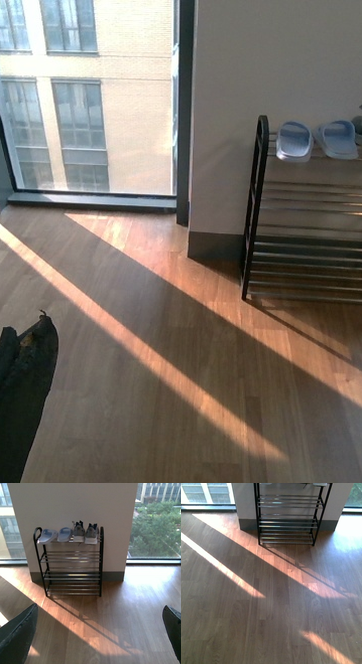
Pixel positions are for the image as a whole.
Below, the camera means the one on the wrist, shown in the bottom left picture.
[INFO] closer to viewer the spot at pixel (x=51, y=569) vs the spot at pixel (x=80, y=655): The spot at pixel (x=80, y=655).
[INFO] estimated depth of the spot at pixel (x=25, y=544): 1.21 m.
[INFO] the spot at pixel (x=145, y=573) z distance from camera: 1.52 m.
